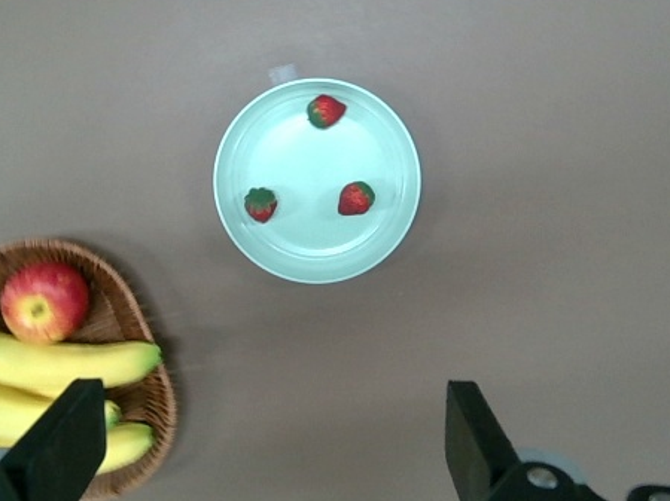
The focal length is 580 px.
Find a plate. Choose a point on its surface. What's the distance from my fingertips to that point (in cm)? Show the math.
Where the fingertips would meet: at (278, 392), depth ≈ 16.4 cm
Plate: at (271, 149), depth ≈ 56.7 cm
Ahead = object depth - fingertip depth = 56.7 - 16.4 = 40.3 cm
Right of the fingertips ≈ -3.1 cm
Down from the fingertips ≈ -8.7 cm
Distance = √(ahead² + right² + down²) = √(40.3² + (-3.1)² + (-8.7)²) = 41.3 cm
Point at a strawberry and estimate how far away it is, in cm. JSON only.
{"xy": [358, 196], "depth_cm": 54.3}
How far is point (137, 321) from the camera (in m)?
0.57
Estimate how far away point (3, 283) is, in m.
0.57
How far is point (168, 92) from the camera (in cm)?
56.8
